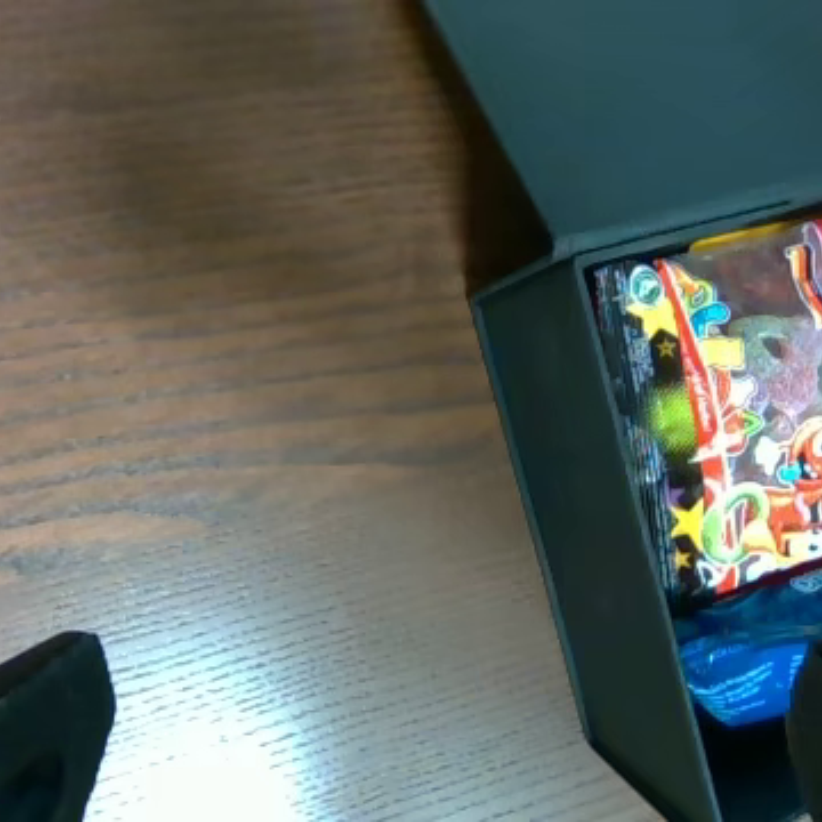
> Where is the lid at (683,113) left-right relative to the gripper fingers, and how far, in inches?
From here, 3 inches to the right.
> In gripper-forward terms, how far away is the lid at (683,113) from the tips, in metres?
About 0.17 metres, forward only.
